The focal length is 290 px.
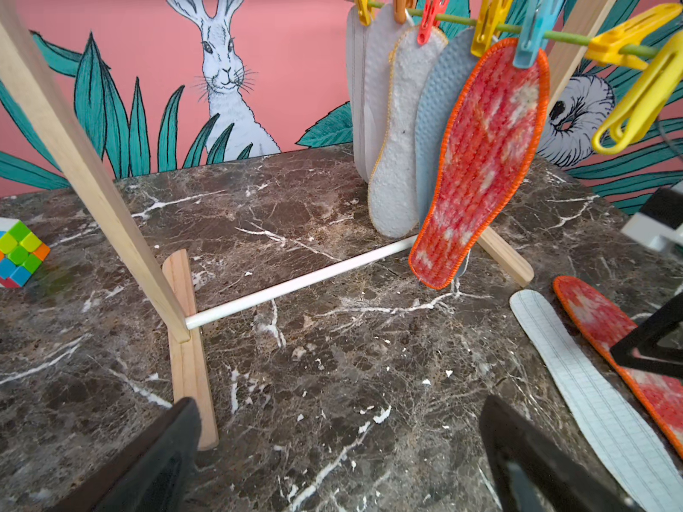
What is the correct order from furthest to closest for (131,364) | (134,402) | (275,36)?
(275,36), (131,364), (134,402)

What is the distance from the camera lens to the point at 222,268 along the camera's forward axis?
37.7 centimetres

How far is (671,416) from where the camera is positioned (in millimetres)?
296

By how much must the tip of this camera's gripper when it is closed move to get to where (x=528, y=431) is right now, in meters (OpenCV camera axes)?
(0.050, -0.005, -0.020)

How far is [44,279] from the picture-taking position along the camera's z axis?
34.3 centimetres

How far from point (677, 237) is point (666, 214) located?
0.020 m

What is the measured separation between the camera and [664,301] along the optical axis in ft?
1.308

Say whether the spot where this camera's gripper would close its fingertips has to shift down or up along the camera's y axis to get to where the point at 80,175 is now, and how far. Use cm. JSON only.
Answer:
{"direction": "up", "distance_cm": 9.1}

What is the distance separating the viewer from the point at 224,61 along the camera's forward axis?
452mm

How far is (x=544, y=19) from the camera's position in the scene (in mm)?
178

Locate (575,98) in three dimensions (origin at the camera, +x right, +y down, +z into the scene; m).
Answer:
(0.499, -0.316, 0.611)

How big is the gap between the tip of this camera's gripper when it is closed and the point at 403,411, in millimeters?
221

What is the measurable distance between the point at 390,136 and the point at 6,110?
528 millimetres

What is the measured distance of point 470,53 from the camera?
225 millimetres

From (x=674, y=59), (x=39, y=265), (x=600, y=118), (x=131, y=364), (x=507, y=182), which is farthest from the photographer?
(x=600, y=118)

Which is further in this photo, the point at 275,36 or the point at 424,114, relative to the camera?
the point at 275,36

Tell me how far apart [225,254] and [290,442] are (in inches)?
9.24

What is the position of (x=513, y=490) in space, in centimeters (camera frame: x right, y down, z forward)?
(4.8, 6.1, 8.2)

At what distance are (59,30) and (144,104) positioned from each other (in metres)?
0.112

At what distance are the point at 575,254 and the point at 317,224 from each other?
396 millimetres

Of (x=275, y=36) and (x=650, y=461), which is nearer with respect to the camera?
(x=650, y=461)

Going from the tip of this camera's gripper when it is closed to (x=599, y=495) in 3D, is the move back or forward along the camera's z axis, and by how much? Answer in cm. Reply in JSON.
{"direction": "back", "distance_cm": 3.7}

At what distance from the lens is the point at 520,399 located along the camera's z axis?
0.303 meters

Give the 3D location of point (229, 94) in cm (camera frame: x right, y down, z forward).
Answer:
(-19.4, -26.3, 48.6)

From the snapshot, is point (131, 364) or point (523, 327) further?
point (523, 327)

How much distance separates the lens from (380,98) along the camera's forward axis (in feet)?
1.101

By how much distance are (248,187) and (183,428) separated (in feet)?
1.438
